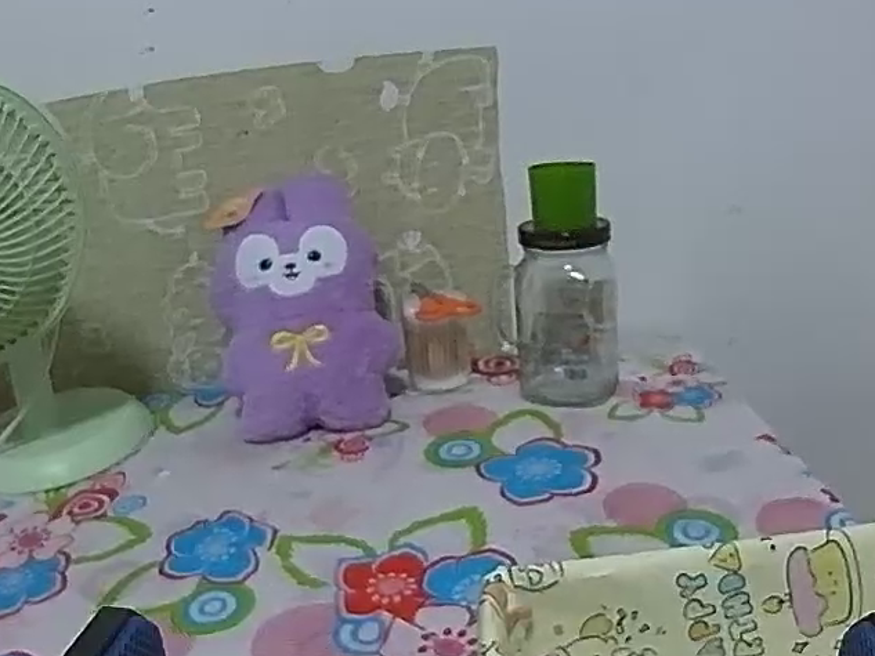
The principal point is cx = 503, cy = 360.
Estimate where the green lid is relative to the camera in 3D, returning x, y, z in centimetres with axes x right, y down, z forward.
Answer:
(4.8, -14.1, 62.5)
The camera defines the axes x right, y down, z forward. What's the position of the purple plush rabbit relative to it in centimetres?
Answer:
(-14.4, -2.1, 64.0)
